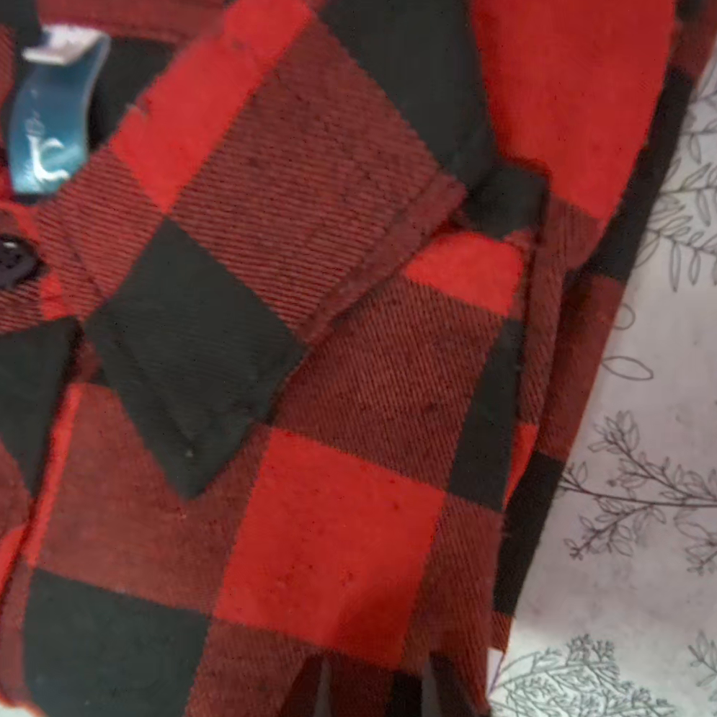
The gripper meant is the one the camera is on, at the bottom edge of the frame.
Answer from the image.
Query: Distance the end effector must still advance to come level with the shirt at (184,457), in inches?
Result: about 0.8 in
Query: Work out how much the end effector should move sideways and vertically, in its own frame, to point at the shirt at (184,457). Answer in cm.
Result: 3.6 cm to the left, 3.7 cm up
